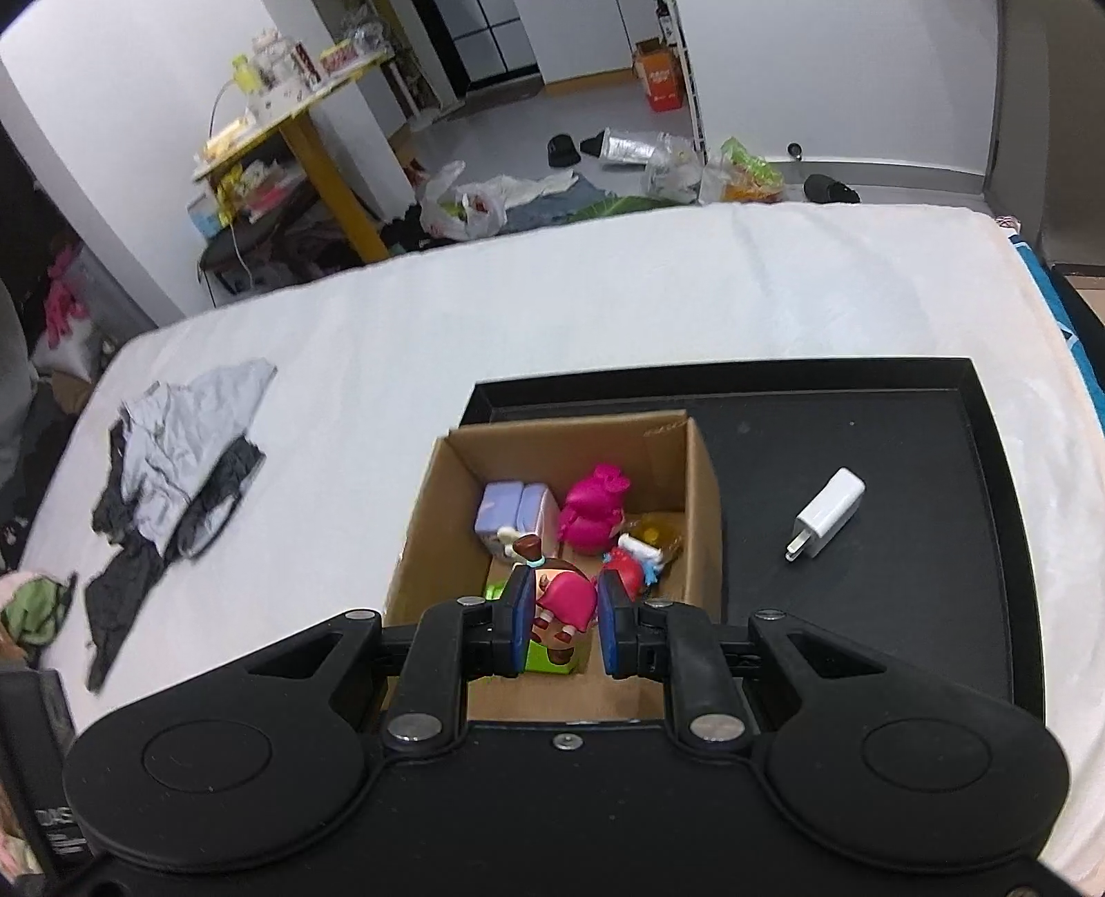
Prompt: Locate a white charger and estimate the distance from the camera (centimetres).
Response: (826,515), 27.0 centimetres

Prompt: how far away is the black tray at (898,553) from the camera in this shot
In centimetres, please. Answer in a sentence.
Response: The camera is separated from the black tray at (898,553) by 27.4 centimetres.

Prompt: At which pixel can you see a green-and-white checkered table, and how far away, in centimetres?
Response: This photo doesn't show any green-and-white checkered table.

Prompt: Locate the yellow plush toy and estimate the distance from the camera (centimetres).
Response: I can't find the yellow plush toy in this picture.

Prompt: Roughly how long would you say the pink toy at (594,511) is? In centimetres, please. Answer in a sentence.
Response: Based on the photo, the length of the pink toy at (594,511) is estimated at 5.7 centimetres.

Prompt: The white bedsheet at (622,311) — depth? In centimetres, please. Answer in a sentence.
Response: The white bedsheet at (622,311) lies at roughly 46.5 centimetres from the camera.

